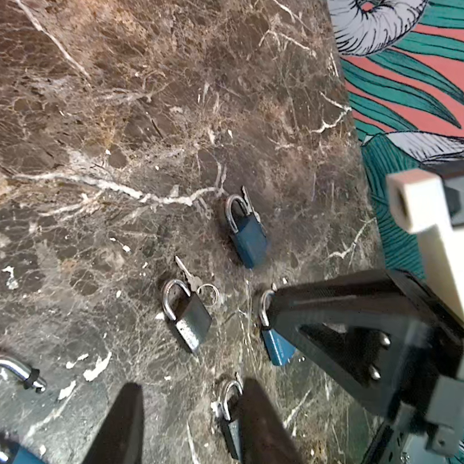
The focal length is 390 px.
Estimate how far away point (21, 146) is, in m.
0.230
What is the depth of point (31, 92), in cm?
24.1
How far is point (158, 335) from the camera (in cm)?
27.8
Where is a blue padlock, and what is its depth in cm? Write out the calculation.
Pixel: (249, 236)
Endpoints: (233, 195), (259, 264)
Apparent size = √((259 - 233)² + (264 - 195)²) = 74 px
Real size ≈ 6.5 cm
Distance from the camera = focal length · real size / apparent size = 390 · 6.5 / 74 = 34.3 cm
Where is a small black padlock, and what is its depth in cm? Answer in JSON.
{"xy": [229, 400], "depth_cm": 31.8}
